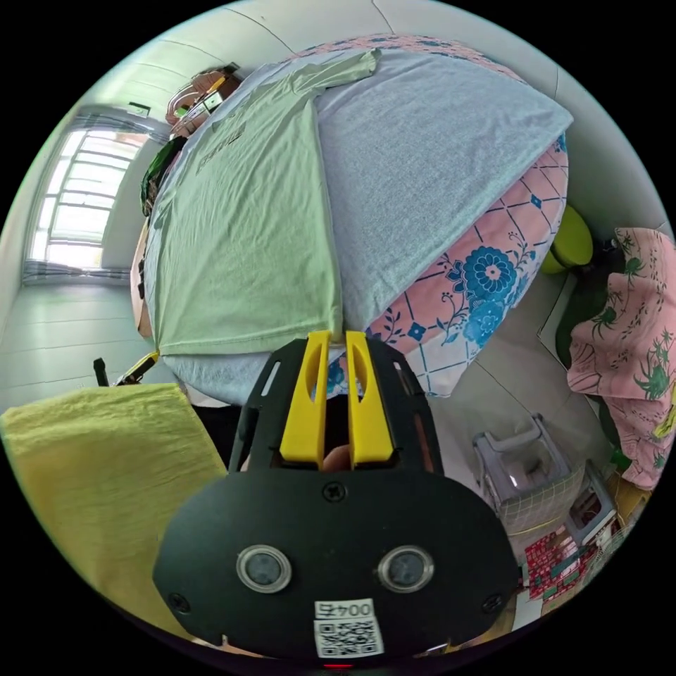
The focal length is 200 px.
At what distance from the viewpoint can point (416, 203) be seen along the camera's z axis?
161mm

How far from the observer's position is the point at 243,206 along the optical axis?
0.830ft

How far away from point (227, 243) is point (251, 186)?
0.347 feet

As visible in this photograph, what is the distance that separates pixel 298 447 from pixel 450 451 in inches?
50.45

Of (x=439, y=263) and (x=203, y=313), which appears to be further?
(x=203, y=313)

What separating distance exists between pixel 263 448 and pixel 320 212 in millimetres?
229

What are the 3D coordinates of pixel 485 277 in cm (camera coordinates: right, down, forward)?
(13.5, -5.9, 14.7)

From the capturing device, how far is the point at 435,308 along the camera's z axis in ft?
0.556

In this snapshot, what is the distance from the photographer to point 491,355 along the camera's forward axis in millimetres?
861

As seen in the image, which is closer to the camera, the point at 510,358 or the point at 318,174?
the point at 318,174

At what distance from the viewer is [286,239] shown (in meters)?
0.219

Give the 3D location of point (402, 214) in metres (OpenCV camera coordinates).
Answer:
(0.062, -0.128, 0.168)

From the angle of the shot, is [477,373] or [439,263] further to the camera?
[477,373]

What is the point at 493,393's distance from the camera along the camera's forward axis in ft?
2.815

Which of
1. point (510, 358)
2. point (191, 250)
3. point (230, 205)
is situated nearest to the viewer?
point (230, 205)

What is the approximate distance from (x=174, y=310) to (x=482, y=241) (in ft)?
1.917

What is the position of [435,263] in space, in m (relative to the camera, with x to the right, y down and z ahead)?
(0.089, -0.073, 0.164)

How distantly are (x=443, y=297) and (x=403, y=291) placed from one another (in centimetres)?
3.9

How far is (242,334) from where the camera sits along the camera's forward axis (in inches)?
10.33

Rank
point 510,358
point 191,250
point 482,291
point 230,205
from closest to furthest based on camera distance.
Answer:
point 482,291, point 230,205, point 191,250, point 510,358

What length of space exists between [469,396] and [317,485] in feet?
3.823

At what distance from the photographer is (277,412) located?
0.071 m

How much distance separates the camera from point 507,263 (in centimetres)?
13.6
